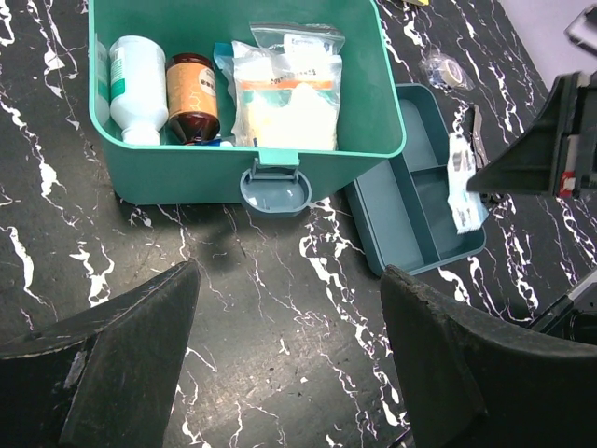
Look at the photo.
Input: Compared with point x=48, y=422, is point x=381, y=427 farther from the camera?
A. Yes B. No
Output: A. Yes
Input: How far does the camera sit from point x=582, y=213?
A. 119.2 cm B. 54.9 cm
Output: B. 54.9 cm
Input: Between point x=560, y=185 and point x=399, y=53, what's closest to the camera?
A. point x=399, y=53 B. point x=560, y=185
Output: B. point x=560, y=185
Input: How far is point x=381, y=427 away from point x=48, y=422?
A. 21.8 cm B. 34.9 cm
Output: B. 34.9 cm
